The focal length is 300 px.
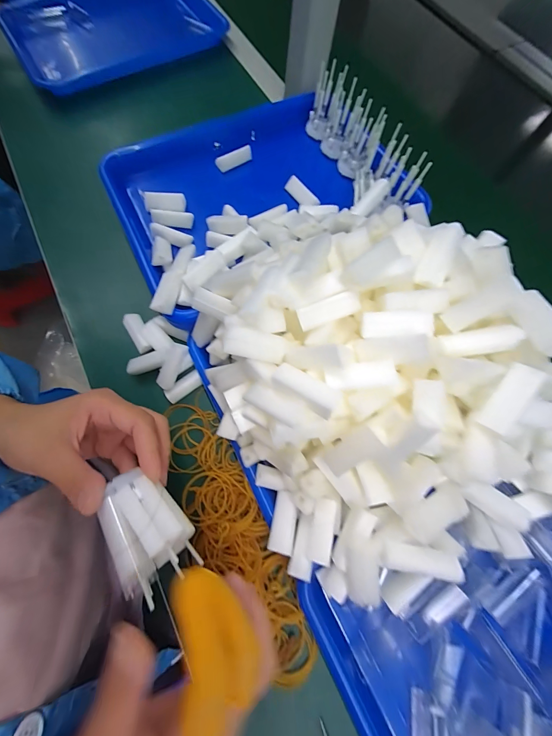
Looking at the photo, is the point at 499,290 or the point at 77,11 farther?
the point at 77,11

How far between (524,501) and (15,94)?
1.000 meters

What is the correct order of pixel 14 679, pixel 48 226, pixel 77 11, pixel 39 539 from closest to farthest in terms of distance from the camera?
1. pixel 14 679
2. pixel 39 539
3. pixel 77 11
4. pixel 48 226

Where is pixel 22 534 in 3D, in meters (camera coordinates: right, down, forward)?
(-0.189, 0.122, 0.216)

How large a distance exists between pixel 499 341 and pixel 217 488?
25.6 cm

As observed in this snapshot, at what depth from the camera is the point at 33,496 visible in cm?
23.4

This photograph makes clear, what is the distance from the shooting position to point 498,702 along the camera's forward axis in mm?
260

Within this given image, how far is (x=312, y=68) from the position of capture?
1.368 feet

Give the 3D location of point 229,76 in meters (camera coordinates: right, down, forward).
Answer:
(-0.089, -0.538, 0.514)

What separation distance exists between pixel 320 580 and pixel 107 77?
746 millimetres

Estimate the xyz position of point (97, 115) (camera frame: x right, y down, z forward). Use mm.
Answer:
(-349, -490, 530)

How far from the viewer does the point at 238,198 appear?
1.372ft

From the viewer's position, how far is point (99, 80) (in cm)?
44.9

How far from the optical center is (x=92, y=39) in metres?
0.518

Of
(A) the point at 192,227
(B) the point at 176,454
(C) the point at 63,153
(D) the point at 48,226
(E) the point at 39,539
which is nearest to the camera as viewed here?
(E) the point at 39,539

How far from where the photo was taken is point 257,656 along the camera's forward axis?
16.9cm

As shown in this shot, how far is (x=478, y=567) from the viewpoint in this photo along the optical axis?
0.880ft

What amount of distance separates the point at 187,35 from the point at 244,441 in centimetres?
73.2

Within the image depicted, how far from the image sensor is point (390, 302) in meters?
0.216

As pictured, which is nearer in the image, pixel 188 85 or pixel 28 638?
pixel 28 638

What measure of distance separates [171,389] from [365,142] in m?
0.367

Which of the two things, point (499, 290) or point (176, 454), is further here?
point (176, 454)

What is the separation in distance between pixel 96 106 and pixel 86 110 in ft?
0.108
